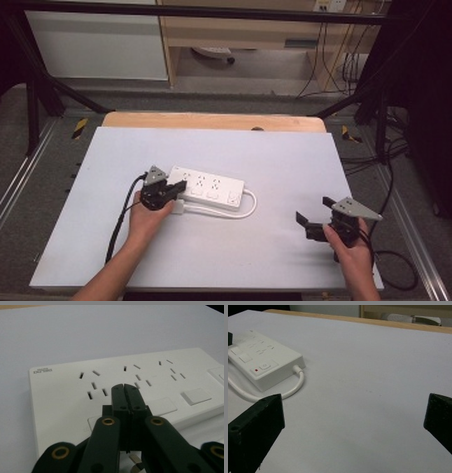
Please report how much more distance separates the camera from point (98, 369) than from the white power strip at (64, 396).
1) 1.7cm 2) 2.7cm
2) 2.7cm

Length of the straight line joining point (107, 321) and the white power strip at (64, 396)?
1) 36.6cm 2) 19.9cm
2) 19.9cm

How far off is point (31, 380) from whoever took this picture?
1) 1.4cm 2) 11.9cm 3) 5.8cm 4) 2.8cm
2) 11.9cm

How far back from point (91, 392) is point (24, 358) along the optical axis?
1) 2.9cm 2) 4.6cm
2) 4.6cm

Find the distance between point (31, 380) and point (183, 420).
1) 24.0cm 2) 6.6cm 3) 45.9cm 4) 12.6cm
4) 12.6cm

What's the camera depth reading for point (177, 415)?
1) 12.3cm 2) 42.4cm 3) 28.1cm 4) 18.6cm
1) 12.3cm

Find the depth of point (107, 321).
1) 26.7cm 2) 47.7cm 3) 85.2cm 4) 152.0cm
1) 26.7cm

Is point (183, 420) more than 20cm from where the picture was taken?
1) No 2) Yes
1) No

